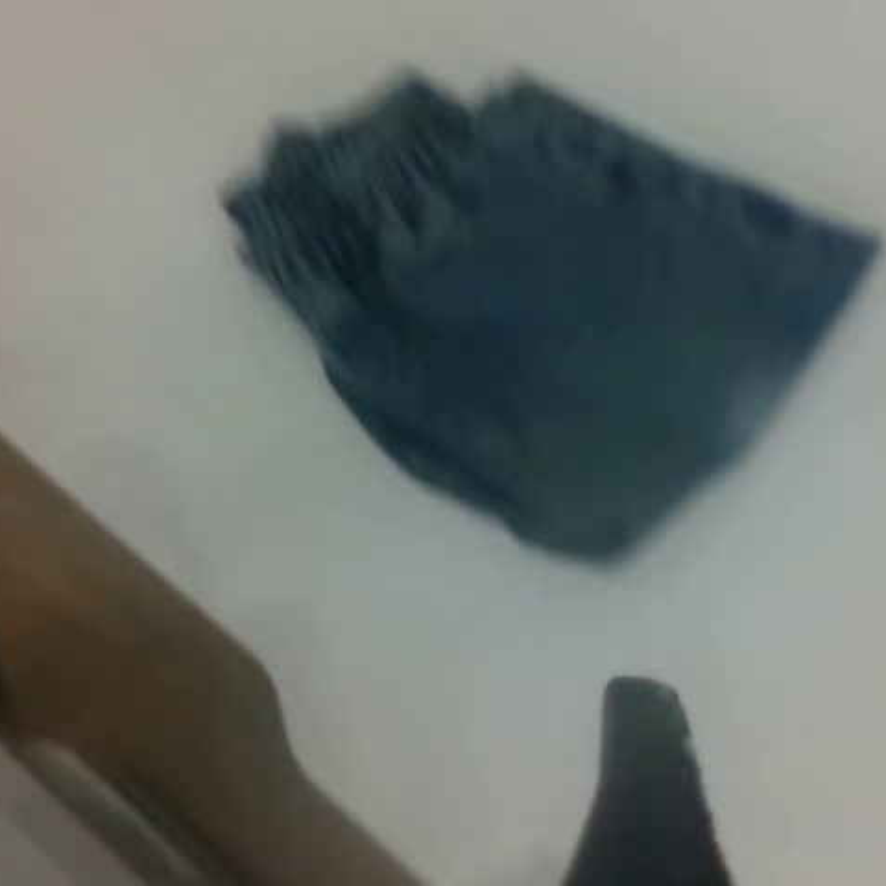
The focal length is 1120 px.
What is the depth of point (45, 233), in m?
0.610
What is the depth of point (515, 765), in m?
0.520
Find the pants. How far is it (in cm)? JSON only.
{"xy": [563, 333], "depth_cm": 57.6}
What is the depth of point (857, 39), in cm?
63.8
